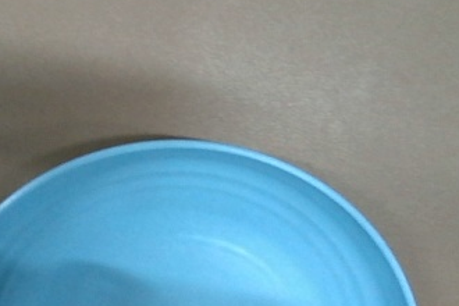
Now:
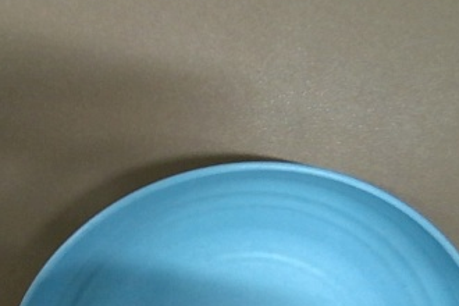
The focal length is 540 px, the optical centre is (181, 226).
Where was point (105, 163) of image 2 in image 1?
[20, 152]
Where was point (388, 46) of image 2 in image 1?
[295, 22]
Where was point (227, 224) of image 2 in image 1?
[145, 207]
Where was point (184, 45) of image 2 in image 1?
[90, 30]
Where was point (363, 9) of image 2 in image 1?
out of view
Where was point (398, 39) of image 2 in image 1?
[304, 14]
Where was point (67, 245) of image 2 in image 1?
out of view
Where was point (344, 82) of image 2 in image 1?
[253, 60]
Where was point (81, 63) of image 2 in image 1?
out of view
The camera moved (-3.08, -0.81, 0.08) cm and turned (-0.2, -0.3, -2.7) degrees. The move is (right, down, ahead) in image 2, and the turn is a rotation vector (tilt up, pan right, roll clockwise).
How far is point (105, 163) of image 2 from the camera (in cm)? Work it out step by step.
In image 1: (20, 152)
Lens distortion: small
With the camera's turn undone = (20, 152) rotated by (0.2, 0.3, 2.7) degrees = (27, 143)
Disparity in x = 27 - 105 = -78 px
Pixels from centre = 27 - 181 = -154 px
Depth = (focal length · move right - pixels from centre · move ahead) / disparity = (540 · (-3.08) - (-154) · 0.08) / (-78) = (-1663.2 - (-12.32)) / (-78) = -1650.88 / (-78) = 21.2 cm
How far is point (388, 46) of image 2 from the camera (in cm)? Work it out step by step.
In image 1: (295, 22)
Lens distortion: small
With the camera's turn undone = (295, 22) rotated by (0.2, 0.3, 2.7) degrees = (308, 25)
Disparity in x = 308 - 388 = -80 px
Pixels from centre = 308 - 181 = 127 px
Depth = (focal length · move right - pixels from centre · move ahead) / disparity = (540 · (-3.08) - 127 · 0.08) / (-80) = (-1663.2 - 10.16) / (-80) = -1673.36 / (-80) = 20.9 cm
